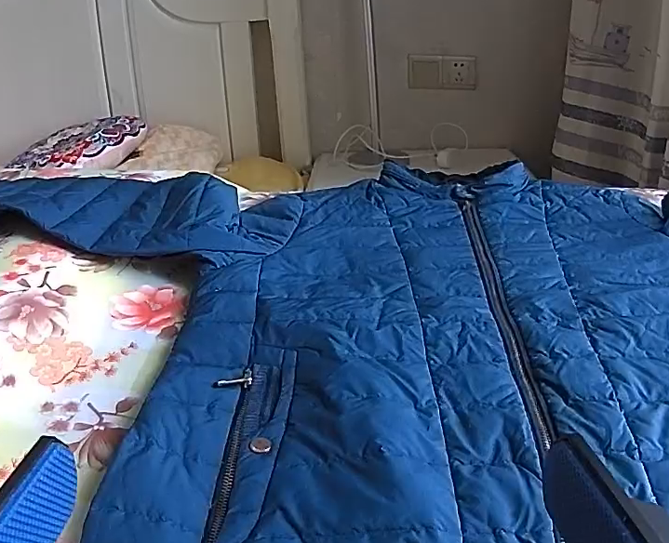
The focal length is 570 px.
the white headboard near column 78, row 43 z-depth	1.367 m
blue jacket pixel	column 441, row 396
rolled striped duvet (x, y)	no rolled striped duvet visible
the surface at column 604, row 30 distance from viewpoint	1.060 m
